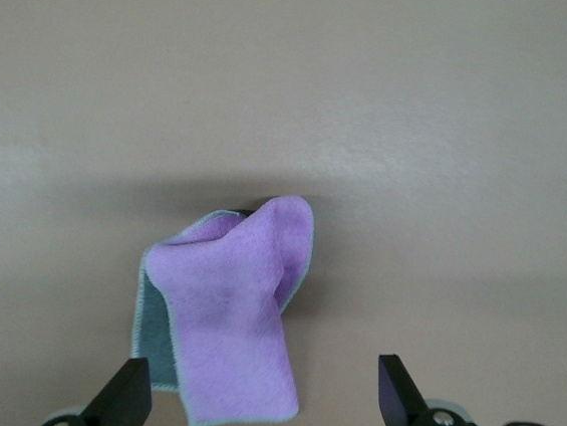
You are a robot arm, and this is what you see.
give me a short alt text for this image crumpled purple cloth near two dark gripper fingers
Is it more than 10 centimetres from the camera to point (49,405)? Yep.
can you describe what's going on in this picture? a folded, crumpled cloth sits on a plain, slightly shiny surface. it's purple on one side, with a teal edge and a darker grey-green underside. two dark gripper fingers poke in from the bottom of the view.
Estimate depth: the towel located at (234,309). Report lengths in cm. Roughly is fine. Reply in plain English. Along the camera's viewing axis, the towel located at (234,309) is 29 centimetres out.
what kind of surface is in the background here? it's a plain, smooth greyish-beige surface with a slight sheen.
